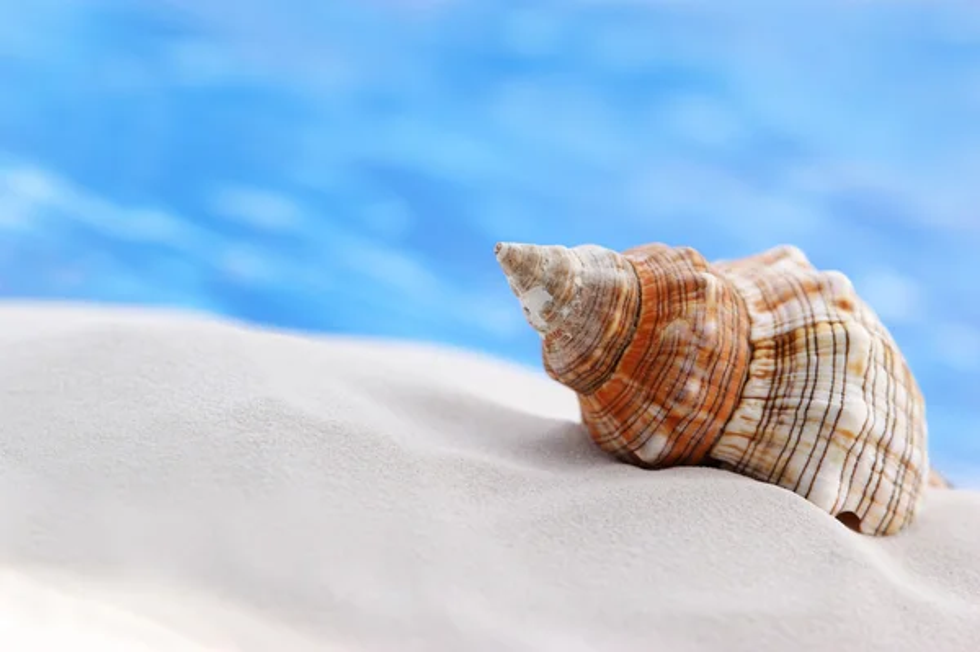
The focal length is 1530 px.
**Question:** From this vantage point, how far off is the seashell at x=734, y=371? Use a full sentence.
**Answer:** The photo places the seashell at x=734, y=371 at a depth of 10.8 in.

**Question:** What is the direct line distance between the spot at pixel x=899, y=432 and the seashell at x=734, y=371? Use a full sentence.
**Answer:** The distance from the spot at pixel x=899, y=432 to the seashell at x=734, y=371 is 1.3 in.

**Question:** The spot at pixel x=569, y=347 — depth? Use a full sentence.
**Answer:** The spot at pixel x=569, y=347 is at a depth of 11.0 in.

